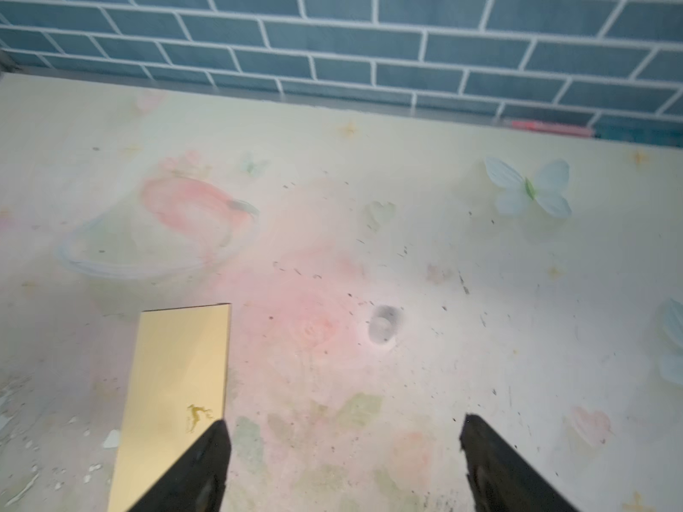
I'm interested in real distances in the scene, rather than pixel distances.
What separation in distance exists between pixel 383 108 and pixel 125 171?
39.9 cm

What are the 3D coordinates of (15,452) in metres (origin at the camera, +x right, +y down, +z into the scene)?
(-0.352, 0.198, 0.303)

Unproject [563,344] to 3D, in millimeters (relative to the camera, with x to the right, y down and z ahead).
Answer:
(236, 88, 302)

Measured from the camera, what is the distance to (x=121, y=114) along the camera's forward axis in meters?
0.480

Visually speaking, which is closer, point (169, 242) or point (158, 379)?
point (158, 379)

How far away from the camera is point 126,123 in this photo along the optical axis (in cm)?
47.2

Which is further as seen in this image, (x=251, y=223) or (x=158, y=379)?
(x=251, y=223)

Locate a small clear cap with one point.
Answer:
[385, 330]

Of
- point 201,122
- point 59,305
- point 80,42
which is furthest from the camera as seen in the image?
point 80,42

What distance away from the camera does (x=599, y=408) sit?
0.912ft

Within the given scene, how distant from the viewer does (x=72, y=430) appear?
307mm

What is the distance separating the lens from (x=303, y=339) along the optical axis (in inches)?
12.75

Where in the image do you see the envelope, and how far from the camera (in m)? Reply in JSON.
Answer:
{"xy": [173, 389], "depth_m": 0.314}

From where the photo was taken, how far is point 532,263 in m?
0.337

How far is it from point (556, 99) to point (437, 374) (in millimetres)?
378

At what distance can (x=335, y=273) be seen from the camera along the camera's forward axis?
350mm

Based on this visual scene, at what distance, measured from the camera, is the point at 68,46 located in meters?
0.517

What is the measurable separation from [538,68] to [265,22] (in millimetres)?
356

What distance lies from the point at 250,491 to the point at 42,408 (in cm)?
25.8
